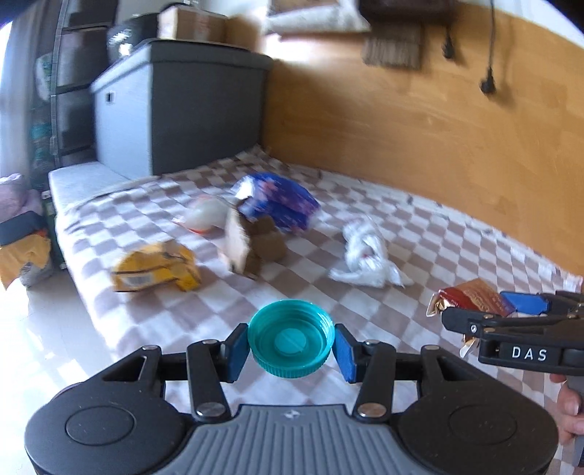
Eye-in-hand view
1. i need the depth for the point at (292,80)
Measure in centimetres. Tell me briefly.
62.1 cm.
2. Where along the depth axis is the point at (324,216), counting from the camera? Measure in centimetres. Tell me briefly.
Estimated at 48.8 cm.
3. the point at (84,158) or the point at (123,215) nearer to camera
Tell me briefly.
The point at (123,215) is in front.
